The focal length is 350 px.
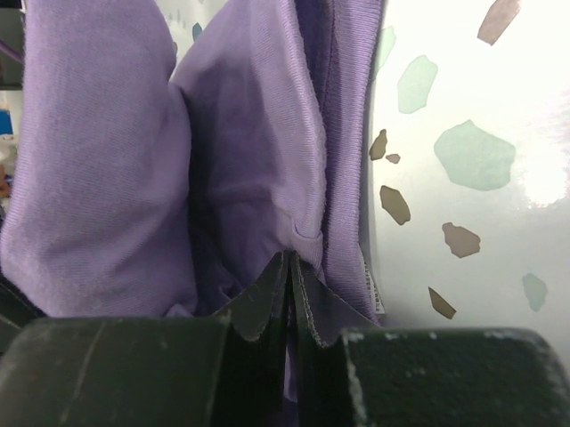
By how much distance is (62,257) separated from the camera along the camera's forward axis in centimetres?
9.6

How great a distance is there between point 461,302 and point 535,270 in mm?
22

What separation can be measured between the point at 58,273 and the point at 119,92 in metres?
0.055

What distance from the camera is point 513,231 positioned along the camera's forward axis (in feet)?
0.271

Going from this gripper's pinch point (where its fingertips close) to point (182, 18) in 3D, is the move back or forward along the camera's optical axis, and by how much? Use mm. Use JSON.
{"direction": "forward", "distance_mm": 72}

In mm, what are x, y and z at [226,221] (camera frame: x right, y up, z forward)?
(-33, -1, 177)

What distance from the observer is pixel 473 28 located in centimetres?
8.3

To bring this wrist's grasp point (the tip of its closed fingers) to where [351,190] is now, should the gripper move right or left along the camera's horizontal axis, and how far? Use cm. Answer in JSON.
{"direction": "right", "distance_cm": 2.1}

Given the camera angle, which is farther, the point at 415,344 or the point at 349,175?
the point at 349,175

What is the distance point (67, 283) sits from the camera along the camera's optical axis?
9.6 cm

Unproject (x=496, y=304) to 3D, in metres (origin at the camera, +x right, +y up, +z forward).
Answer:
(0.052, -0.022, 0.088)

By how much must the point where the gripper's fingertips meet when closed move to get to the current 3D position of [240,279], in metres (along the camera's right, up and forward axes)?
(-0.024, -0.012, 0.025)

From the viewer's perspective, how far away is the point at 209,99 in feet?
0.564

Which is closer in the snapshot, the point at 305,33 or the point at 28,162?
the point at 28,162

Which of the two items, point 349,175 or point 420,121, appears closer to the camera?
point 420,121

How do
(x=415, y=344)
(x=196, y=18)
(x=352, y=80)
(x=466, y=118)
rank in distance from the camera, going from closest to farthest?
(x=415, y=344) → (x=466, y=118) → (x=352, y=80) → (x=196, y=18)

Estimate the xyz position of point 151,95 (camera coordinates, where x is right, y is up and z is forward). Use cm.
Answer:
(-4.7, 4.2, 11.7)

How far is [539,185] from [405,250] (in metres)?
0.041

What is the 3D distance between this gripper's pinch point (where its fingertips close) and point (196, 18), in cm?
15.7

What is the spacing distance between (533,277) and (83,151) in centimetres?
11.9

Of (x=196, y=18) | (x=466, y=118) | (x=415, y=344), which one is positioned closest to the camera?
(x=415, y=344)

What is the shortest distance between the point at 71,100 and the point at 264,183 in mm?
74

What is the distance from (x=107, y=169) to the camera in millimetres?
102

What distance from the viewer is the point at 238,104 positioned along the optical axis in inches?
6.07

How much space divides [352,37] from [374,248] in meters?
0.069

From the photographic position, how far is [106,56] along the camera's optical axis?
100 millimetres

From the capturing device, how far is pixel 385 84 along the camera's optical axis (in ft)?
0.347
